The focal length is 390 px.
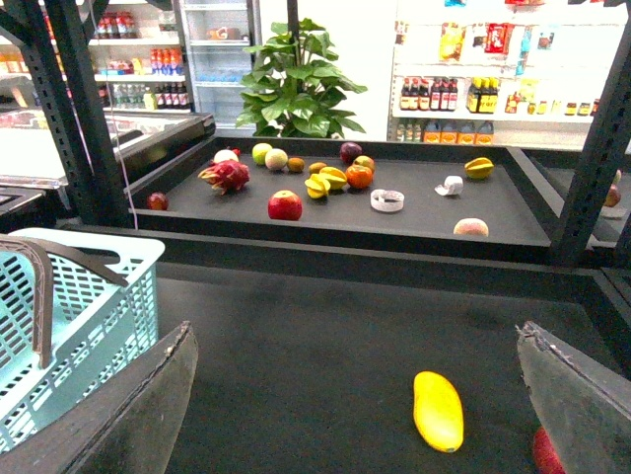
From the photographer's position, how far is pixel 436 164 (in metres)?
1.43

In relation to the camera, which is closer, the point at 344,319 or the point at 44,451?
the point at 44,451

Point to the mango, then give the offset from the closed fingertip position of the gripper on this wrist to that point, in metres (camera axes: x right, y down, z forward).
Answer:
(439, 410), offset (0.155, 0.199, 0.414)

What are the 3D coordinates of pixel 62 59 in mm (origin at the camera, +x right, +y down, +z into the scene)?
(-518, -372, 795)

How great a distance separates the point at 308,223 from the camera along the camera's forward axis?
921mm

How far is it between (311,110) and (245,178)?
1.13 metres

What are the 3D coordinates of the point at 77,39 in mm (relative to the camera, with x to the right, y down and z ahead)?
(-483, -410, 787)

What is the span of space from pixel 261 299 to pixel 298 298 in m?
0.07

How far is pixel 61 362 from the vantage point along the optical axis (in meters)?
0.41

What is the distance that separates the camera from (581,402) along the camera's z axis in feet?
0.25

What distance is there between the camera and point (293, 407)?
578 mm

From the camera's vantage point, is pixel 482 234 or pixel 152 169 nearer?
pixel 482 234

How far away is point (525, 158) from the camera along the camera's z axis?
1.30 meters

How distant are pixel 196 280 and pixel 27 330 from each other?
1.011 ft

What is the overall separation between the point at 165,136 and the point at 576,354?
4.599ft

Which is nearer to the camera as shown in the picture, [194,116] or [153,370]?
[153,370]

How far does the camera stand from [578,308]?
0.76 m

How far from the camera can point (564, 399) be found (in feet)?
0.27
